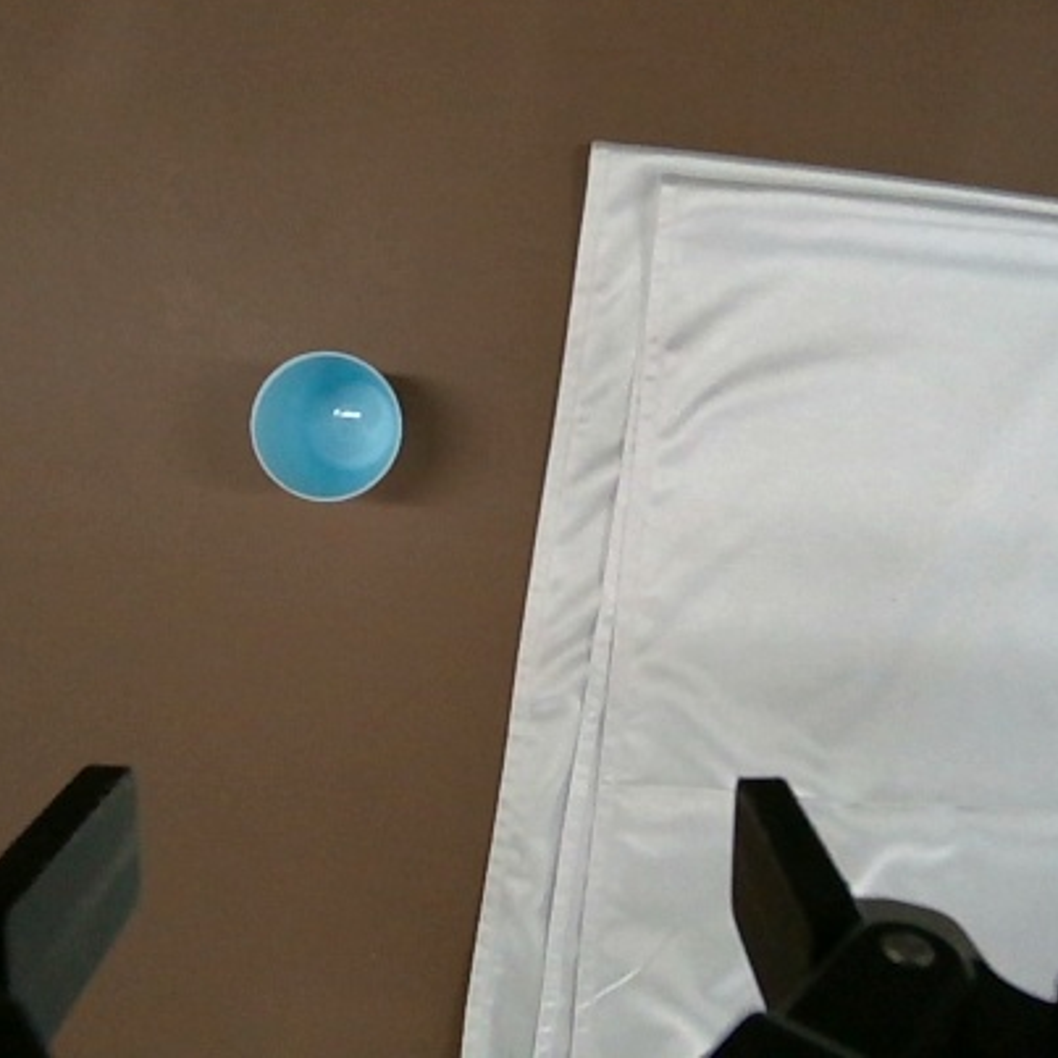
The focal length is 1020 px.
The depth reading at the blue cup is 58.1 centimetres.
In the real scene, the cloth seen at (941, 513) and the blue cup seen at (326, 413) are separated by 36.1 centimetres, point to point.
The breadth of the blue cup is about 8.6 centimetres.
